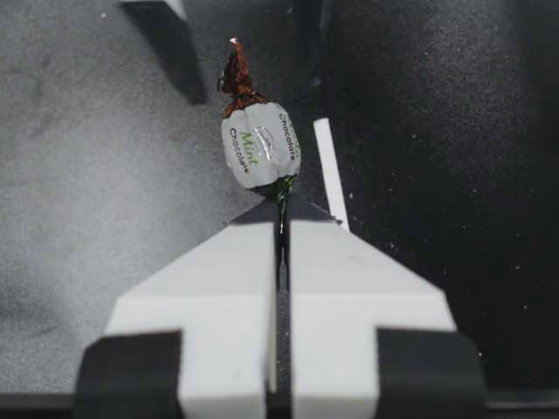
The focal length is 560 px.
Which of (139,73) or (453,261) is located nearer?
(453,261)

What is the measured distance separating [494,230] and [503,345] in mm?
75

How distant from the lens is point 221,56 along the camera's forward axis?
0.424 meters

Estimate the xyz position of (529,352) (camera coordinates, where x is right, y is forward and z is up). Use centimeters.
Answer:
(16.3, 35.9, -8.7)

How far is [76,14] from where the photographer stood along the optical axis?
0.450m

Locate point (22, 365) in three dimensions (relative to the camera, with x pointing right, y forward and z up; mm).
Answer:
(-191, 417, -111)

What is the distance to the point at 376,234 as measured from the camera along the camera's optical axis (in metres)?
0.386

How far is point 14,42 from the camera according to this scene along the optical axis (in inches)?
17.96

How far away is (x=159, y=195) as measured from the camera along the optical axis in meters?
0.416

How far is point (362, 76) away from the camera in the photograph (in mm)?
403

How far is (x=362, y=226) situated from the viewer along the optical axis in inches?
15.28

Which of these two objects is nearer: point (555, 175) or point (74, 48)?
point (555, 175)

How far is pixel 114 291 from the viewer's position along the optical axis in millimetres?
412

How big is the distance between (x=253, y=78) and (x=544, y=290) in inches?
9.89

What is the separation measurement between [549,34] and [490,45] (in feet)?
0.131

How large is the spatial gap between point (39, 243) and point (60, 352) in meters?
0.084

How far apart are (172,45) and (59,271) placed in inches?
7.64

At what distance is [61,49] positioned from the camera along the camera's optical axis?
0.448 m

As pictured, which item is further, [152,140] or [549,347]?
[152,140]

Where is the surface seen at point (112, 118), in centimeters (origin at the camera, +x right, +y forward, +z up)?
(-12.8, 43.2, 7.7)

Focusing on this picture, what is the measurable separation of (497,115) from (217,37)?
214 mm
